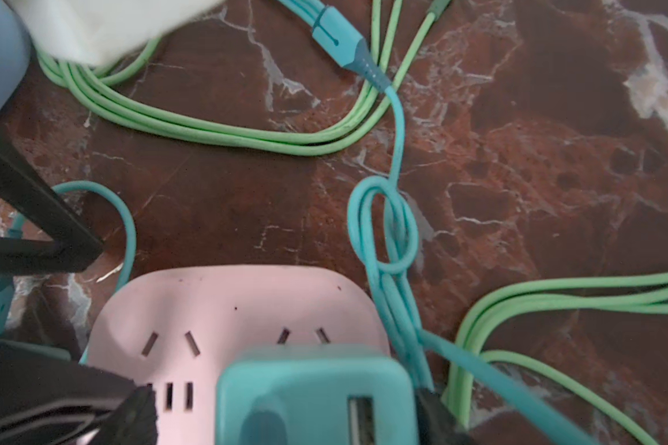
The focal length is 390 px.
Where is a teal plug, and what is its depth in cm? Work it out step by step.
Location: (317, 427)
Opposite edges: (216, 440), (417, 426)
Span in pixels = √((417 - 216)² + (440 - 426)²) = 201 px
True span ≈ 3.9 cm
Depth = focal length × true span / span in pixels = 390 × 3.9 / 201 = 7.6 cm
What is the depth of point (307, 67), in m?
0.176
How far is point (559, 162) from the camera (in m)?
0.165
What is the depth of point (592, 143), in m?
0.167
